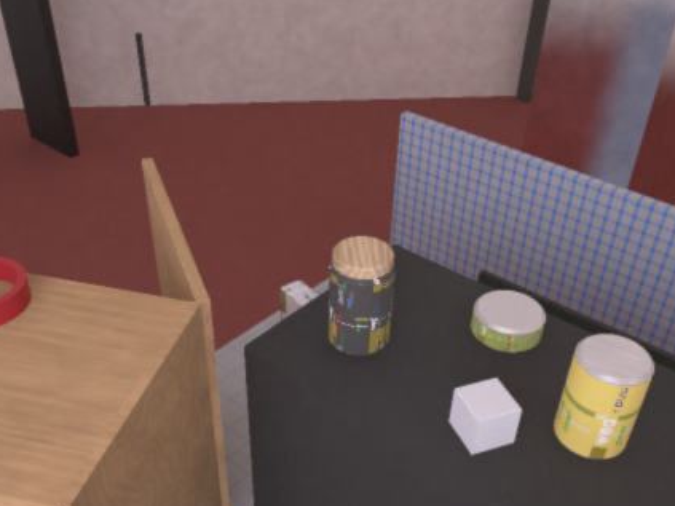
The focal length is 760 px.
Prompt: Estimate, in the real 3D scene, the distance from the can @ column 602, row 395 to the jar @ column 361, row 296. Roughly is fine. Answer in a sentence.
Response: The distance separating the can @ column 602, row 395 and the jar @ column 361, row 296 is roughly 0.27 m.

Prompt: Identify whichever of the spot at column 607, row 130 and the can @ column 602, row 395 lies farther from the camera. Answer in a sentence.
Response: Measured from the camera, the farther of the spot at column 607, row 130 and the can @ column 602, row 395 is the spot at column 607, row 130.

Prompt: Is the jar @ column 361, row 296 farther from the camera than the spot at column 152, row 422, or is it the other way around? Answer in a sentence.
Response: Between the jar @ column 361, row 296 and the spot at column 152, row 422, the one lying at greater depth is the jar @ column 361, row 296.

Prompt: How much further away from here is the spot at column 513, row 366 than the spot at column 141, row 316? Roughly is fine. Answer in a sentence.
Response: From the viewpoint, the spot at column 513, row 366 is farther than the spot at column 141, row 316 by approximately 0.13 m.

